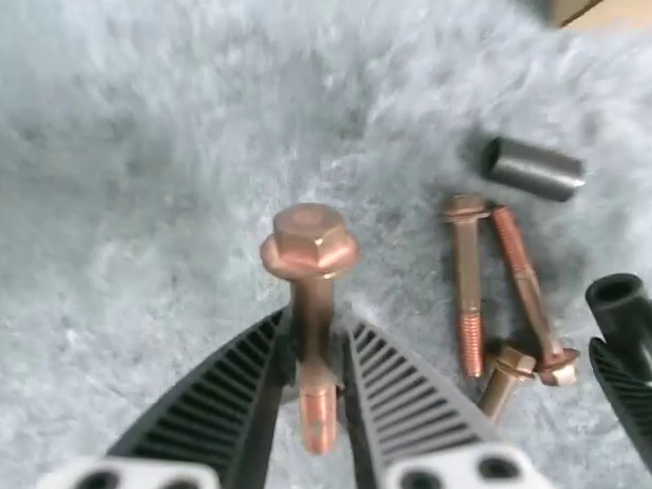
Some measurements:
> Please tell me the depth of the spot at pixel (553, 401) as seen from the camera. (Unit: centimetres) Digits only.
20.7
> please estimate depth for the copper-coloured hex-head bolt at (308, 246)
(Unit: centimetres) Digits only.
10.5
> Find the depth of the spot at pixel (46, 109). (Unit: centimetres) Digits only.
19.6
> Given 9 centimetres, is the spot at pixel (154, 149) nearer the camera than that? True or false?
False.
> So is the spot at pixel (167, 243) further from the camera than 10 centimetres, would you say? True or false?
True.
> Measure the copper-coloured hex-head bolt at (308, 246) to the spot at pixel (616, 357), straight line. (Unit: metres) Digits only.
0.127
